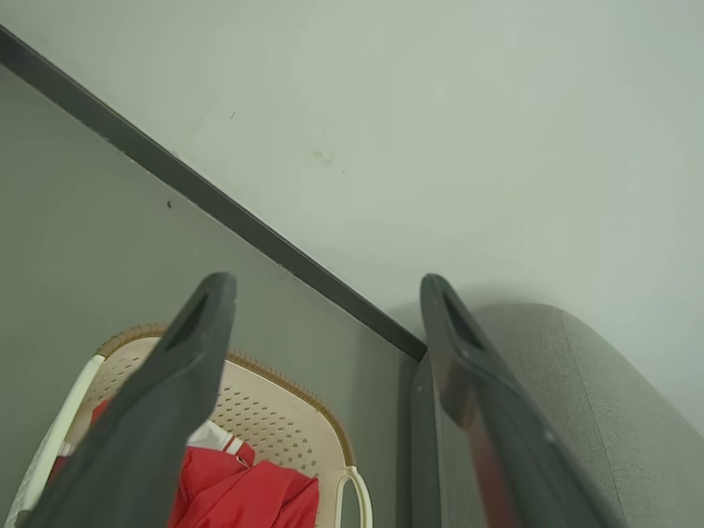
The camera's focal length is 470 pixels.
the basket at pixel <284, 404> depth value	50 centimetres
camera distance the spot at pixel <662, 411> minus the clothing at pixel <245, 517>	33 centimetres
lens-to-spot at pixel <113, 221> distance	59 centimetres
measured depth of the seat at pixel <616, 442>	56 centimetres
